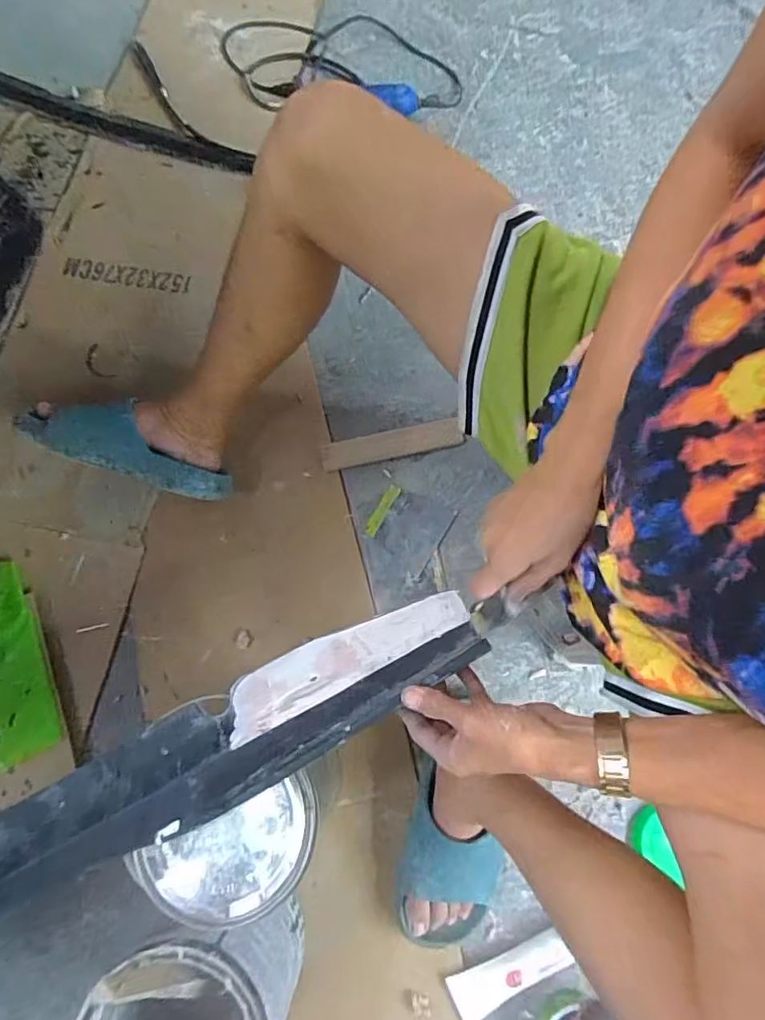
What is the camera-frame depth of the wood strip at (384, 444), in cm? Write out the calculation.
Edges: (322, 460), (461, 430)
True size parallel to the image plane ≈ 20.0 cm
Apparent size = √((461 − 322)² + (460 − 430)²) = 142 px
Focal length ≈ 540 px
Depth = focal length × true size ÷ apparent size = 540 × 20.0 ÷ 142 = 76.1 cm
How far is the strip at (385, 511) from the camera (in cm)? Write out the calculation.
Edges: (397, 486), (367, 536)
True size parallel to the image plane ≈ 8.1 cm
Apparent size = √((397 − 367)² + (536 − 486)²) = 58 px
Depth = focal length × true size ÷ apparent size = 540 × 8.1 ÷ 58 = 75.4 cm
